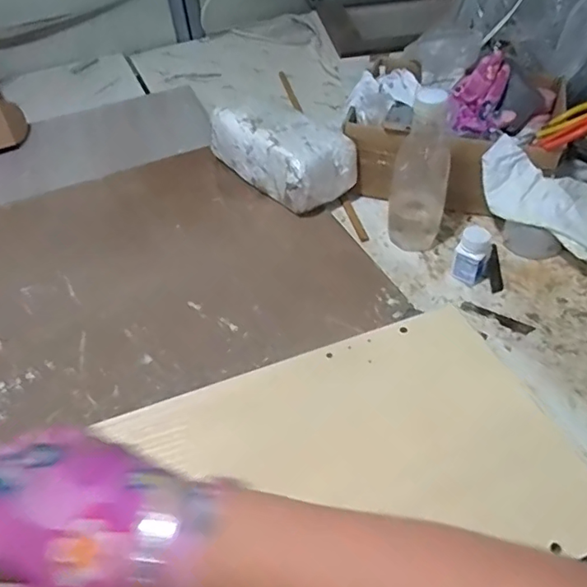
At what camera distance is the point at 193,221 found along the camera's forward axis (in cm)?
87.1

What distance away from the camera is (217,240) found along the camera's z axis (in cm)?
83.5

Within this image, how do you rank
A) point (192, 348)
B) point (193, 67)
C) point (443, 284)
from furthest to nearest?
1. point (193, 67)
2. point (443, 284)
3. point (192, 348)

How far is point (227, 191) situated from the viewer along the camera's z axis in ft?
2.993

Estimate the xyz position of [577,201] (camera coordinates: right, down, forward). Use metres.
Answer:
(0.406, -0.132, 0.758)

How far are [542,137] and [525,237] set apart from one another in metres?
0.149

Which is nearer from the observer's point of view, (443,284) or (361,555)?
(361,555)

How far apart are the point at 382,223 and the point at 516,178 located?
20.2 centimetres

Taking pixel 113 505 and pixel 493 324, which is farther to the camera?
pixel 493 324

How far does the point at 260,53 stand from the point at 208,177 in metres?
0.522

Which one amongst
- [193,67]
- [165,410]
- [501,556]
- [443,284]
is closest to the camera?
[501,556]

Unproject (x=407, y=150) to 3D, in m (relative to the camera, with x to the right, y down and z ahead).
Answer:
(0.149, -0.186, 0.689)

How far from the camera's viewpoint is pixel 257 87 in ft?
3.913

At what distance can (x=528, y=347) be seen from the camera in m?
0.653

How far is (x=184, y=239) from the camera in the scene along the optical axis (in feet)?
2.767

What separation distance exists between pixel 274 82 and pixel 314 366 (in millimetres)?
969

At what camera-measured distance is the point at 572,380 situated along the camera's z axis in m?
0.616

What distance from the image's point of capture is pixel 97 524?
0.237 metres

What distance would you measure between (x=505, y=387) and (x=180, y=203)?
653mm

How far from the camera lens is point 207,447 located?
364 mm

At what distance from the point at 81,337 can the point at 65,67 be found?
2.935 feet

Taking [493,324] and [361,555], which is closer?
[361,555]

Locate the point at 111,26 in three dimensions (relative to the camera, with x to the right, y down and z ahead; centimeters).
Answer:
(-44.5, -65.3, 129.7)
